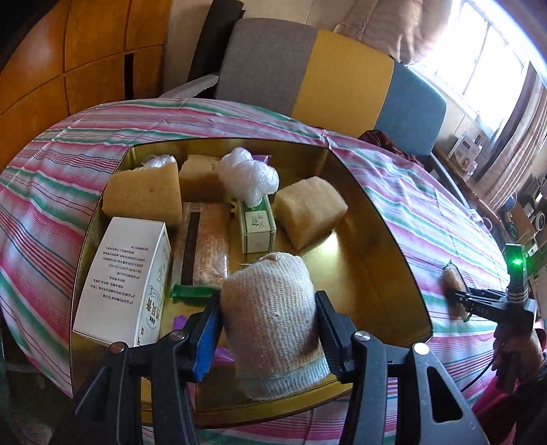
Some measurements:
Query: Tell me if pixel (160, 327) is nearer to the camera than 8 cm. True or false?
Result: False
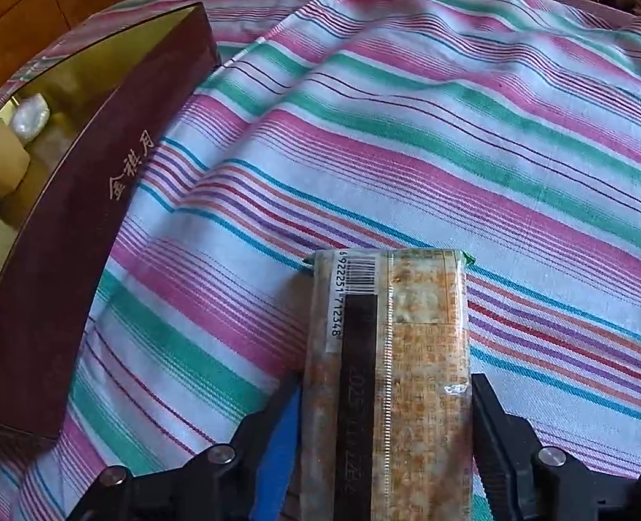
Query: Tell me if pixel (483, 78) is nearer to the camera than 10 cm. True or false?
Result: False
